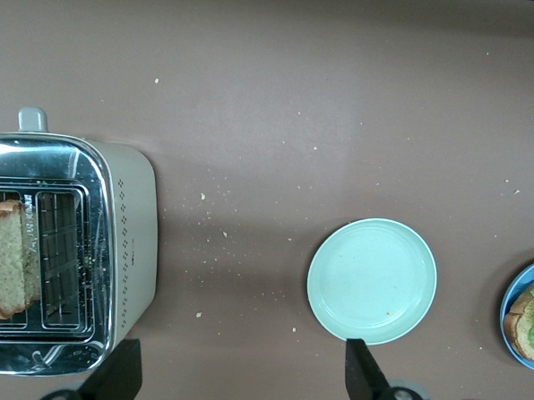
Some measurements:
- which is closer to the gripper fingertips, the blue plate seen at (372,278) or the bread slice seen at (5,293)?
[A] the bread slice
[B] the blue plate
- A
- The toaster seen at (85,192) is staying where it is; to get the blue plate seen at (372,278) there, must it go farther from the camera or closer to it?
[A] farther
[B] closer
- B
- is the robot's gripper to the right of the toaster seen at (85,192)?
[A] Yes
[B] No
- A
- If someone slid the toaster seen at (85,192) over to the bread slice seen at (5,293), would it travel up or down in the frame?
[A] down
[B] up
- A
